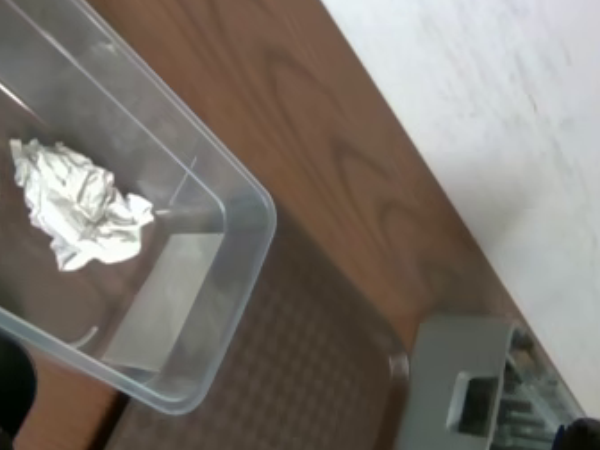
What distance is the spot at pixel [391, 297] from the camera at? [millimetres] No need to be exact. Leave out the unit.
608
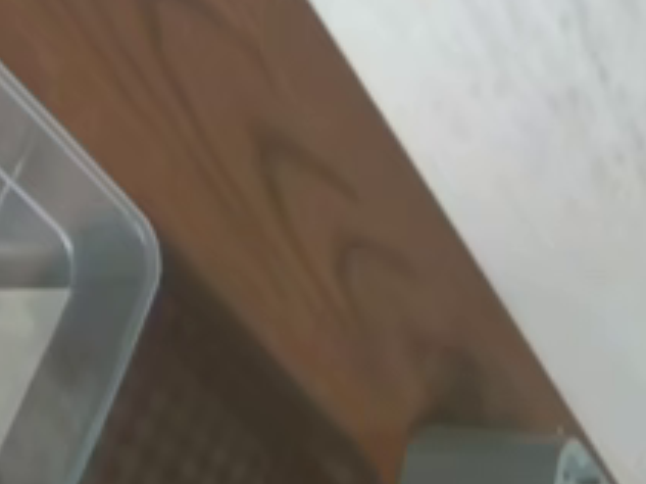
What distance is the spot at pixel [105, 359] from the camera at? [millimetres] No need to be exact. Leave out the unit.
311
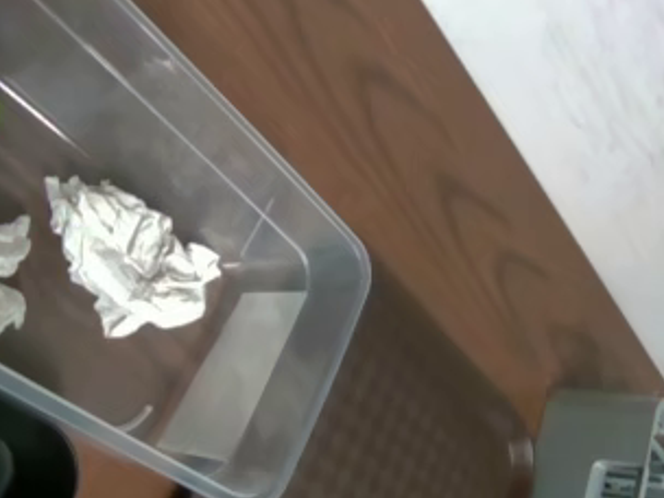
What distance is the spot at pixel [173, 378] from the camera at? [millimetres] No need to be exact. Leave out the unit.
362
